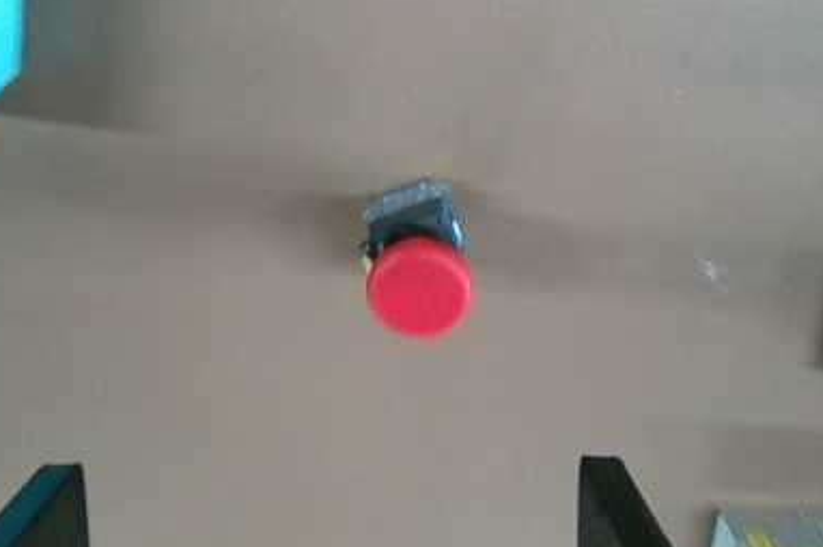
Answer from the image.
To line up with the red button at pixel (419, 281), the gripper must shift right.
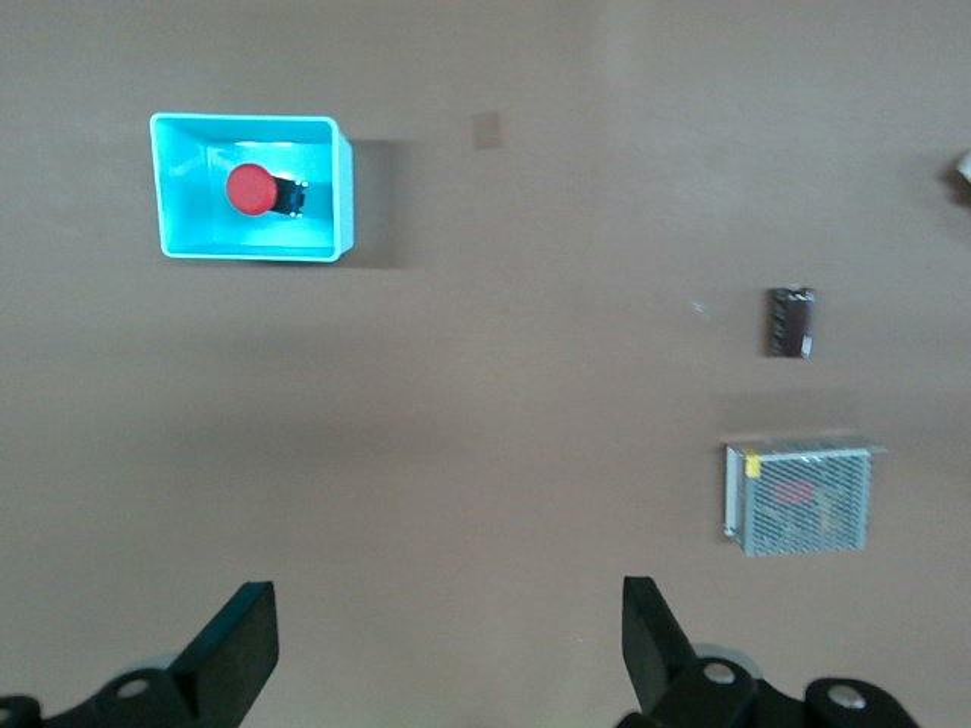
To line up with the bin at pixel (345, 199), the gripper must shift left.
